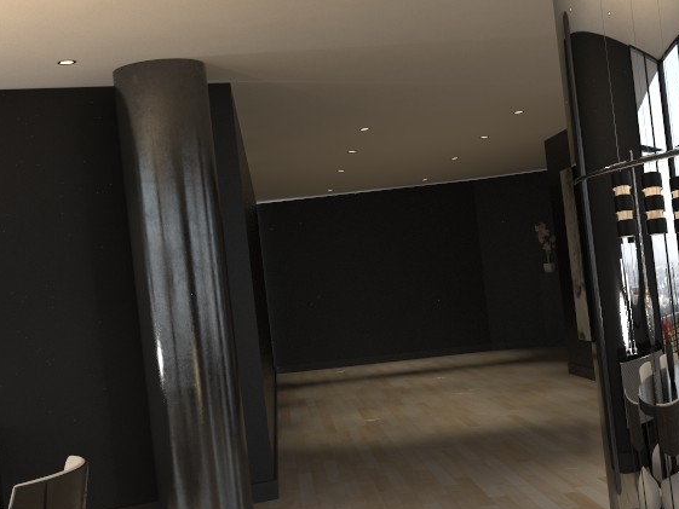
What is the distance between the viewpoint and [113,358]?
6.50 meters

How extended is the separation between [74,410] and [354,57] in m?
2.77

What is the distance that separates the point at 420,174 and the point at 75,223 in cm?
926

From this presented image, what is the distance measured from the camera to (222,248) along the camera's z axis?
623 cm

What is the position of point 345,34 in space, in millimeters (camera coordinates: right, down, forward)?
(30, -1233, 6031)

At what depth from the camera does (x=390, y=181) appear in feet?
52.0

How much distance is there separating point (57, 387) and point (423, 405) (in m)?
5.37

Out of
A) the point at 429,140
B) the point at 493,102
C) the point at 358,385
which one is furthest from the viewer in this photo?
the point at 358,385

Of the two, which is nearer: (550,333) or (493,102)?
(493,102)

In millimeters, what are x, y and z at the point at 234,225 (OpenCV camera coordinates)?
(-685, -188, 6909)

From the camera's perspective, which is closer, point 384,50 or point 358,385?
point 384,50

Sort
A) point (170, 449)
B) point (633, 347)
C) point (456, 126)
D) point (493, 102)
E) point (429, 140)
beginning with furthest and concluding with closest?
point (429, 140) → point (456, 126) → point (493, 102) → point (170, 449) → point (633, 347)

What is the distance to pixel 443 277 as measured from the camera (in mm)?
17105

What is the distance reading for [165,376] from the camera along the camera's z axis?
6.04 meters

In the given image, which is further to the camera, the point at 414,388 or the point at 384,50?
the point at 414,388

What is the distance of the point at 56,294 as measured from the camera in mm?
6381

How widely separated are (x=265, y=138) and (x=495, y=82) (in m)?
2.41

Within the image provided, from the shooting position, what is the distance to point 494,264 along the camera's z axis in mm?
17093

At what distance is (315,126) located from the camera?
9.39 metres

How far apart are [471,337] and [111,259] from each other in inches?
440

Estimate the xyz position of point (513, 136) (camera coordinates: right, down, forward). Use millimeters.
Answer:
(1898, -1295, 11882)

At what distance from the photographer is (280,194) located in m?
15.8

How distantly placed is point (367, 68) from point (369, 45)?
69 cm
